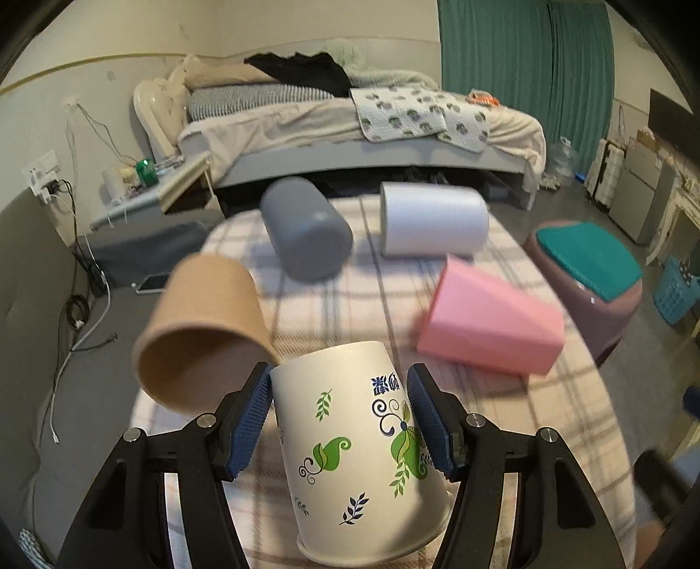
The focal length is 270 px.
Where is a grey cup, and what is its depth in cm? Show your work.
Location: (309, 236)
Endpoints: (271, 243), (337, 213)
Span in the image = √((337 − 271)² + (243 − 213)²) = 72 px
True span ≈ 6.3 cm
Depth = focal length × true span / span in the image = 270 × 6.3 / 72 = 23.6 cm
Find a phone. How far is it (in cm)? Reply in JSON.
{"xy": [154, 283], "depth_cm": 58.9}
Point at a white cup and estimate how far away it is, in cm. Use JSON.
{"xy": [370, 500], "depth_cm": 7.1}
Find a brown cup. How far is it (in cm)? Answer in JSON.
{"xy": [205, 336], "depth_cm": 20.3}
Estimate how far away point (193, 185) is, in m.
1.014
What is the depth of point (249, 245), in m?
0.307
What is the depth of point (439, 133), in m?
1.038
